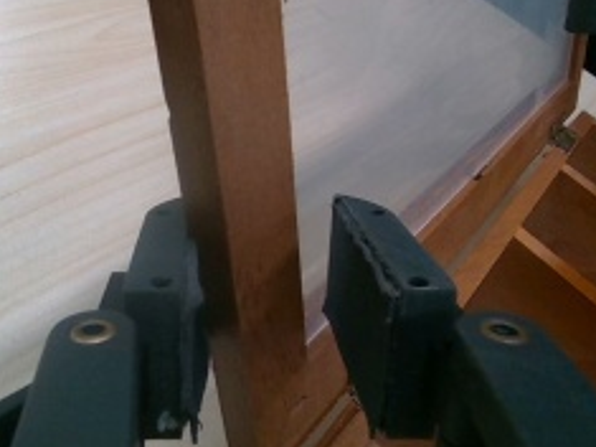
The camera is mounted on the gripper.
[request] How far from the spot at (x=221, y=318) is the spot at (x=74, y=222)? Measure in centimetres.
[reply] 11.6 centimetres
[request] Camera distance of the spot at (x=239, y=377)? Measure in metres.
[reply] 0.089 metres
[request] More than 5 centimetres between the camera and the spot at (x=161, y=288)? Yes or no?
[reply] yes
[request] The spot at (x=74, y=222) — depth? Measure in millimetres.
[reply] 181 millimetres
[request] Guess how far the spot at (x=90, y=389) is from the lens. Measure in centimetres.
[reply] 5.5 centimetres
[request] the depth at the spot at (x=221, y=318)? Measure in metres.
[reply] 0.086 metres
